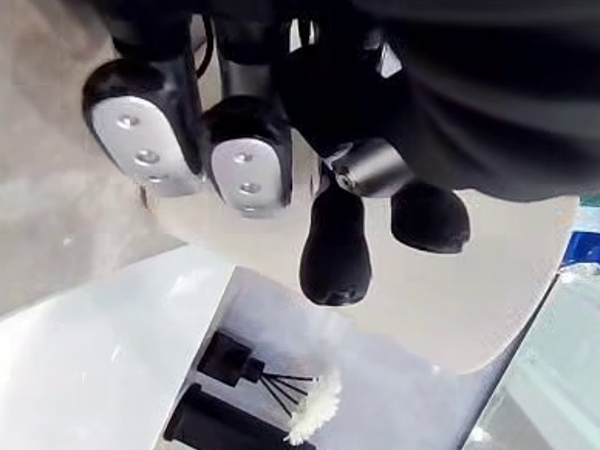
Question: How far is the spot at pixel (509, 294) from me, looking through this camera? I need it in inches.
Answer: The depth is 6.4 in.

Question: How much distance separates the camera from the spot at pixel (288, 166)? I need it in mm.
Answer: Close to 101 mm.

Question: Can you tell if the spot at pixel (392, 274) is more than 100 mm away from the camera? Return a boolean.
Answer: True

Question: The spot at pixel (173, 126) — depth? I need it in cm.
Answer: I'd estimate 9.2 cm.

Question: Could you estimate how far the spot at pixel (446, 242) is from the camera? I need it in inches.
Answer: That's 4.4 in.

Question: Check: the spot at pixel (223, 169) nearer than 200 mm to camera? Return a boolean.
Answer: True

